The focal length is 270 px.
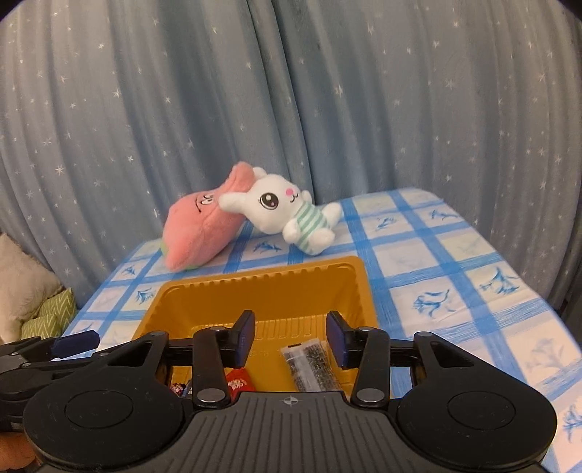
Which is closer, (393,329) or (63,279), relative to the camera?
(393,329)

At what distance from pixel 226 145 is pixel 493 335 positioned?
0.723 meters

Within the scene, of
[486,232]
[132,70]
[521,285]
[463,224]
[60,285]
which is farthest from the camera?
[60,285]

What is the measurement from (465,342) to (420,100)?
59.0cm

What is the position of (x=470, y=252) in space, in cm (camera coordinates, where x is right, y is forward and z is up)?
(27.8, 35.5, 0.0)

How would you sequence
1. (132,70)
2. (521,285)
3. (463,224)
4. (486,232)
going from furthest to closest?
(486,232), (132,70), (463,224), (521,285)

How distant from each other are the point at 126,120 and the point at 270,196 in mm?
514

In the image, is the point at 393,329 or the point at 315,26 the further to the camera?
the point at 315,26

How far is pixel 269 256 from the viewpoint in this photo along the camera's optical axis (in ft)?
1.609

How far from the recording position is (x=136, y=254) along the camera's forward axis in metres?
0.655

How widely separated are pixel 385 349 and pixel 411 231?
417mm

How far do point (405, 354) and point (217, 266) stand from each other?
0.456 m

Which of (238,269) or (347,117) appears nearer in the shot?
(238,269)

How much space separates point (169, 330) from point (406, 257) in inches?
14.08

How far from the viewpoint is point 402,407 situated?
50mm

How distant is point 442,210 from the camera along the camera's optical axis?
19.04 inches

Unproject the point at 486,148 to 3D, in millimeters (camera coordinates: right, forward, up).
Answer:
(545, 568, 287)

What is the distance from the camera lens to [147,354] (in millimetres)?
77

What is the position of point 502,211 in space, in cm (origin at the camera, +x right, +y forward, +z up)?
(75.3, 74.1, 14.5)

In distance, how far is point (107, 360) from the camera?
0.206 ft

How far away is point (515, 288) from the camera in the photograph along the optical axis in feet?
0.876

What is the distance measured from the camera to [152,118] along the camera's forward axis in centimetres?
57.6

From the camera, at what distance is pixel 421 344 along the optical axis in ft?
0.257
